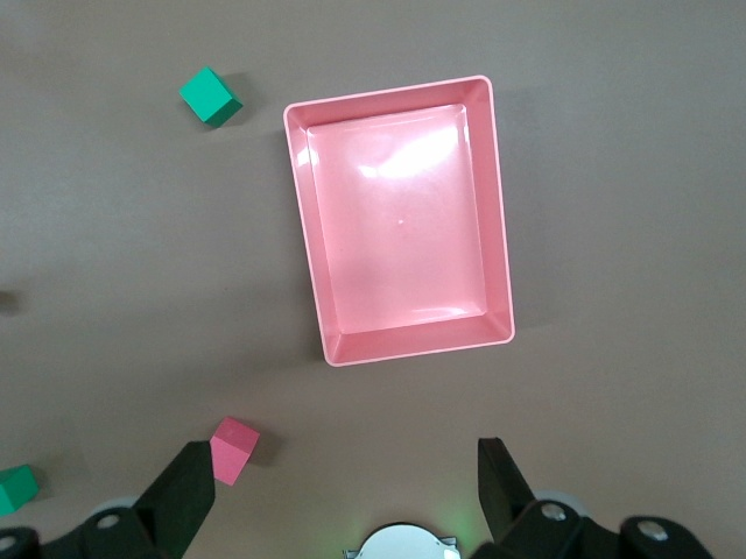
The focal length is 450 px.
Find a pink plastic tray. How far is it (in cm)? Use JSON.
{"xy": [398, 171], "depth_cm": 61.9}
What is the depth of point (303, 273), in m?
0.650
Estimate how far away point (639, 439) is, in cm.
70.1
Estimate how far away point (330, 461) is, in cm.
71.2
